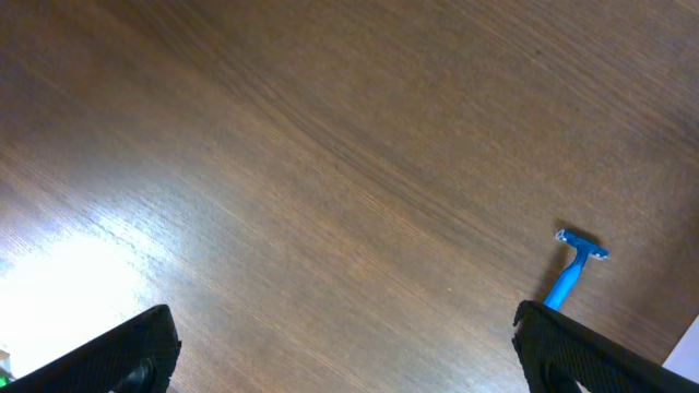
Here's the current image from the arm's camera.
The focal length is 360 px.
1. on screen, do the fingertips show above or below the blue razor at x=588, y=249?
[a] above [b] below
[b] below
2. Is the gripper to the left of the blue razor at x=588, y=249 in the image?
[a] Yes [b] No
[a] Yes
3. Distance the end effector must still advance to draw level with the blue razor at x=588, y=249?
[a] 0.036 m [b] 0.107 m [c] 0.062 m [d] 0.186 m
[d] 0.186 m
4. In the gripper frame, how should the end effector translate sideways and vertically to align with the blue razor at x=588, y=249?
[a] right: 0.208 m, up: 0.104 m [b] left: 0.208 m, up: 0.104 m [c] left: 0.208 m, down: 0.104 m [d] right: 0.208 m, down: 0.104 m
[d] right: 0.208 m, down: 0.104 m
